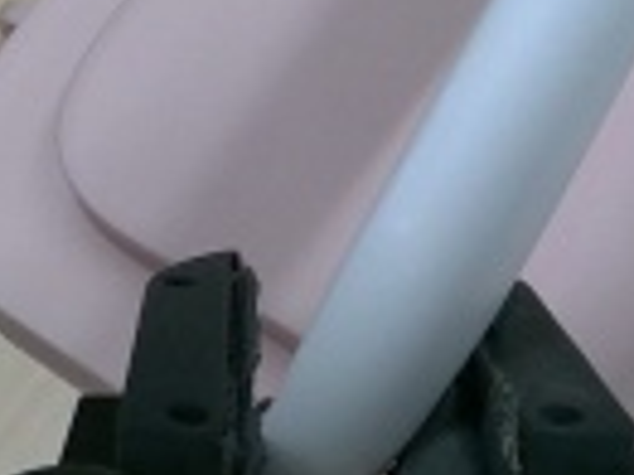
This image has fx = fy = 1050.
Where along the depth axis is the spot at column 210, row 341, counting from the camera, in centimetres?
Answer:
Around 9.0cm.
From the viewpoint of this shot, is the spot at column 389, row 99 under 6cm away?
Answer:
No.
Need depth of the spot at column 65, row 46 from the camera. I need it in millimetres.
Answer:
144mm from the camera.
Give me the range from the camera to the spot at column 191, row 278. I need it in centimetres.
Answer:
10.6cm from the camera.
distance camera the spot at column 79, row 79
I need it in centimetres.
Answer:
Its depth is about 13.7cm.
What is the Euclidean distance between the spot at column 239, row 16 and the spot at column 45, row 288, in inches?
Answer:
Around 1.7in, point to point.
